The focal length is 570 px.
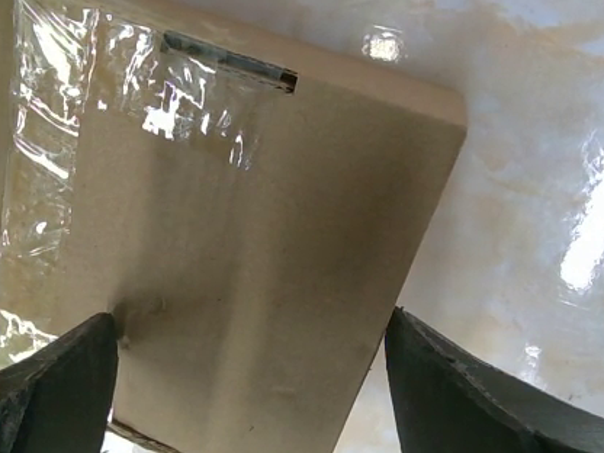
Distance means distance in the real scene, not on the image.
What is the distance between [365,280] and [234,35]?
0.068 meters

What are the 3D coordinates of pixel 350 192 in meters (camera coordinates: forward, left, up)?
(0.121, -0.010, 0.007)

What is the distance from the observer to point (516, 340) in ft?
0.606

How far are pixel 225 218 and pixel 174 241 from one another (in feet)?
0.048

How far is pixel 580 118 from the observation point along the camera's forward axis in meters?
0.162

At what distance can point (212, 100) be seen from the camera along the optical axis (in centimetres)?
12.1

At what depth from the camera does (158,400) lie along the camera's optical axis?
0.148 metres

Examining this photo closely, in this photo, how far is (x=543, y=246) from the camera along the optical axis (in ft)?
0.572

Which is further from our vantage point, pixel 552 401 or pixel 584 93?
pixel 584 93

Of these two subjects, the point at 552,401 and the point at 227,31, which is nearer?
the point at 552,401

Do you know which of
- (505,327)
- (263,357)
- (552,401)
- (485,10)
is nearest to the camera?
(552,401)

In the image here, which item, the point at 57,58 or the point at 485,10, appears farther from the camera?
the point at 485,10

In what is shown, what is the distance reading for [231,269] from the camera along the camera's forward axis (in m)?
0.132

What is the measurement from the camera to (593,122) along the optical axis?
0.161 m

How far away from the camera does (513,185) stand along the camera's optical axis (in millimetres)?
171

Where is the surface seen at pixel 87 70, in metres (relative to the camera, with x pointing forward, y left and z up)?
(0.125, 0.048, 0.035)

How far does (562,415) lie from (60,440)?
0.086 metres

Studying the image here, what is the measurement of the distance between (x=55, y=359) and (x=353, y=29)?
121 mm

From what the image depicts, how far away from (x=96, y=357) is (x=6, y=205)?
0.049 metres

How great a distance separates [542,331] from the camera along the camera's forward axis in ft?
0.597

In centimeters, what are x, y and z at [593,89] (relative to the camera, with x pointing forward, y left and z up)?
(15.9, -7.9, 3.7)

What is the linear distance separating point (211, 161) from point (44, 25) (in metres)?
0.048

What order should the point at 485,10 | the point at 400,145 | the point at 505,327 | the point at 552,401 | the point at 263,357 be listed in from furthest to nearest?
1. the point at 505,327
2. the point at 485,10
3. the point at 263,357
4. the point at 400,145
5. the point at 552,401
